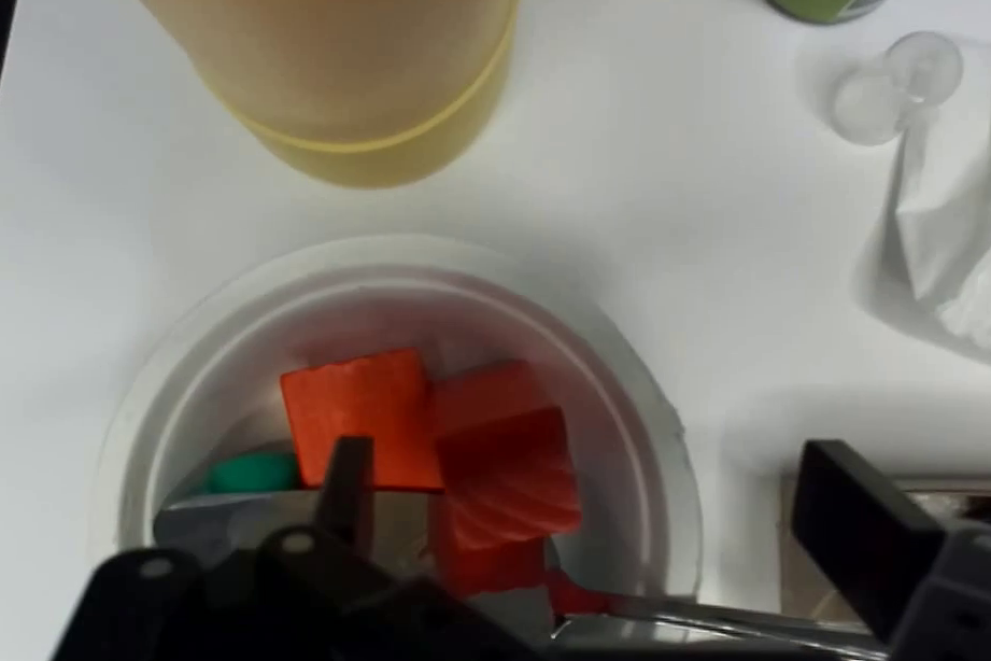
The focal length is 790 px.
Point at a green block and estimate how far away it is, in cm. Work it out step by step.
Position in the image: (253, 470)
Opposite edges: (207, 473), (298, 470)
Size in the image = sqrt((298 - 207)^2 + (473 - 470)^2) = 91 px
True size ≈ 2.6 cm
Depth = focal length * true size / size in the image = 790 * 2.6 / 91 = 22.6 cm
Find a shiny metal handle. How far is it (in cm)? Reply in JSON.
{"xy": [740, 622], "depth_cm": 17.0}
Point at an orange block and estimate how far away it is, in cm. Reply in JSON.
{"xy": [352, 403], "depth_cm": 21.2}
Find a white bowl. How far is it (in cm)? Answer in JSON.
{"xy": [407, 252], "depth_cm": 19.7}
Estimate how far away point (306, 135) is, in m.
0.205
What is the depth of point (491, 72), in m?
0.215
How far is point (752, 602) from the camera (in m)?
0.252
